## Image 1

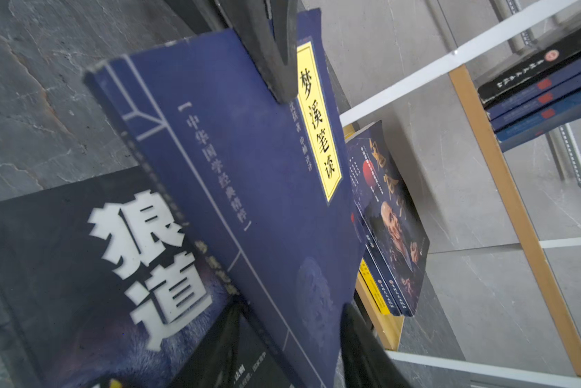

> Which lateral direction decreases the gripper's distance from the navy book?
right
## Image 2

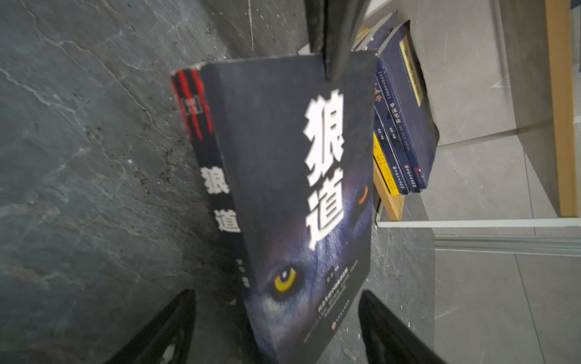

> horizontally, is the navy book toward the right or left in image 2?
right
